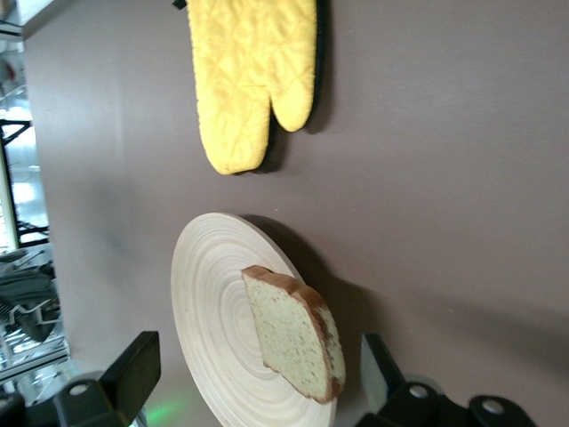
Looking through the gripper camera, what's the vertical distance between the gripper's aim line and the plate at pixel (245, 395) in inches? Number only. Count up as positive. -8.0
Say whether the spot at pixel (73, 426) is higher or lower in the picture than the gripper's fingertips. lower
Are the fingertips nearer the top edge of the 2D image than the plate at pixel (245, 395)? yes
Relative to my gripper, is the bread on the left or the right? right
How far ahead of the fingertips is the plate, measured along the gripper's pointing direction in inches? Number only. 10.0
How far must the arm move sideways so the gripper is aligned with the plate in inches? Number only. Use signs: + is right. -1.6
